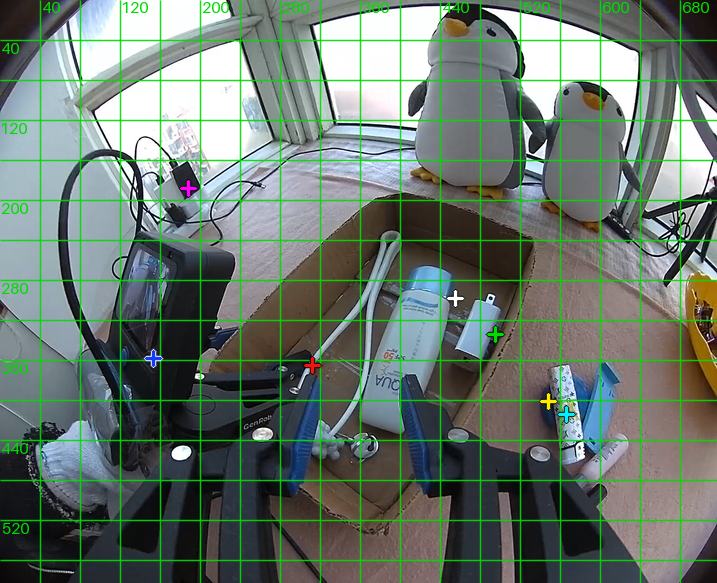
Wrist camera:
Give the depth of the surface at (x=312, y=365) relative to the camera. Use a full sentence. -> The surface at (x=312, y=365) sits 227 mm from the camera.
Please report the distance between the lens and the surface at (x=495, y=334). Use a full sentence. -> From the look of it, the surface at (x=495, y=334) is 216 mm from the camera.
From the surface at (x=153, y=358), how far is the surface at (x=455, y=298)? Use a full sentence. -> The distance of the surface at (x=153, y=358) from the surface at (x=455, y=298) is about 246 mm.
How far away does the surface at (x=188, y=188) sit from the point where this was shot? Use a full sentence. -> The distance between the lens and the surface at (x=188, y=188) is 407 mm.
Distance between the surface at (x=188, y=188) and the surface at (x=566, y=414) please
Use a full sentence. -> Taking depth into account, the surface at (x=188, y=188) and the surface at (x=566, y=414) are 621 mm apart.
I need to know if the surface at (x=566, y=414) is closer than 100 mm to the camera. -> No.
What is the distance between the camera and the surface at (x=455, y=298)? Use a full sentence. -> In this image, the depth of the surface at (x=455, y=298) is roughly 256 mm.
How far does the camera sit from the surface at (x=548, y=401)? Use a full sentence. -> The surface at (x=548, y=401) is at a depth of 177 mm.
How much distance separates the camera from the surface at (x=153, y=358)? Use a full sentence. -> The surface at (x=153, y=358) has a depth from the camera of 95 mm.
